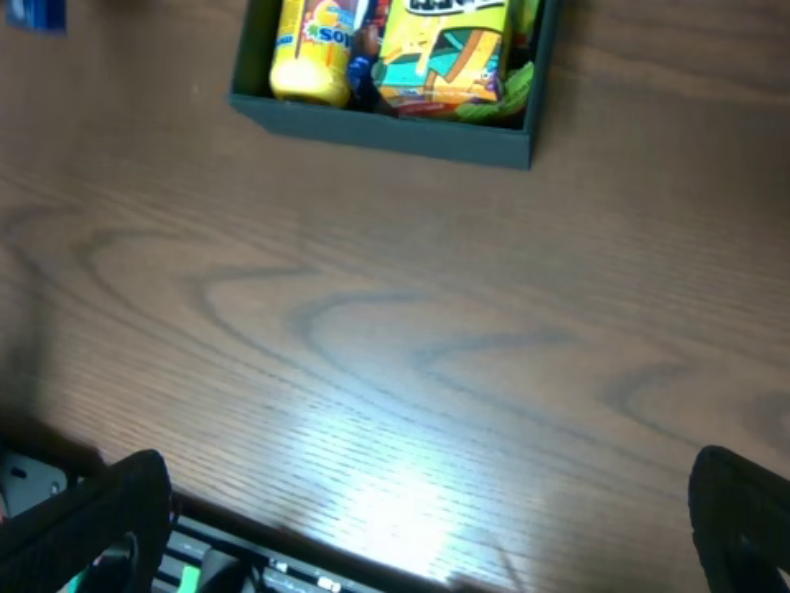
| required lateral move for the box at <468, 142> | Right |
| up/down move to align with the box at <468, 142> (tool frame) | 1.7 centimetres up |
| tool tip to the box at <468, 142> along axis | 28.2 centimetres |
